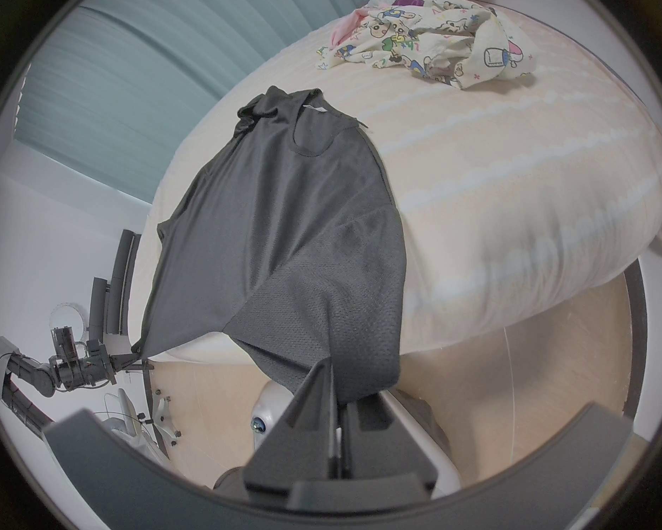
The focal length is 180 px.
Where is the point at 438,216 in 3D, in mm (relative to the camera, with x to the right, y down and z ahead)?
(86, -39, 131)

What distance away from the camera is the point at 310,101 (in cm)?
25.0

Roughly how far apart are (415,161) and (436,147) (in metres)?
0.028

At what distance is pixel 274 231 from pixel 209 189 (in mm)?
276

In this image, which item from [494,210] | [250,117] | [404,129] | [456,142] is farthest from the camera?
[250,117]

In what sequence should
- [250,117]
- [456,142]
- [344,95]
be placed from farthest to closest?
[250,117] → [344,95] → [456,142]

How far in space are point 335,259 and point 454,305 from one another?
9.7 centimetres

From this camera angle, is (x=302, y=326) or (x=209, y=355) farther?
(x=209, y=355)

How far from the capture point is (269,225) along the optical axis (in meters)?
0.206

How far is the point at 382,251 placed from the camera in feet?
0.430

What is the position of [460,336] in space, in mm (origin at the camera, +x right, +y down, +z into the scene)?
(109, 61, 129)

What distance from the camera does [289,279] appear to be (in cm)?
16.0

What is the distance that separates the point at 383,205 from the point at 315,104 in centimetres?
24.3

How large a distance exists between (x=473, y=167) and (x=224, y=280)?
0.304m

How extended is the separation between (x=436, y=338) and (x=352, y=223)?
0.120 m

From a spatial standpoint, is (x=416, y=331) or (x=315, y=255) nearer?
(x=416, y=331)

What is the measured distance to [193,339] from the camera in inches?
9.56

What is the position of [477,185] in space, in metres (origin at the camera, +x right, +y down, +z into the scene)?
(0.122, -0.066, 0.119)

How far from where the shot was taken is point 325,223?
16.7 centimetres

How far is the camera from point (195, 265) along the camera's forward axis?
278 mm

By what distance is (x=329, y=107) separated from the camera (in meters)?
0.226

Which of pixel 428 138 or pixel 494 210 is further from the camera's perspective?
pixel 428 138

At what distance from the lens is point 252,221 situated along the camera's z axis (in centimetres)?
21.4
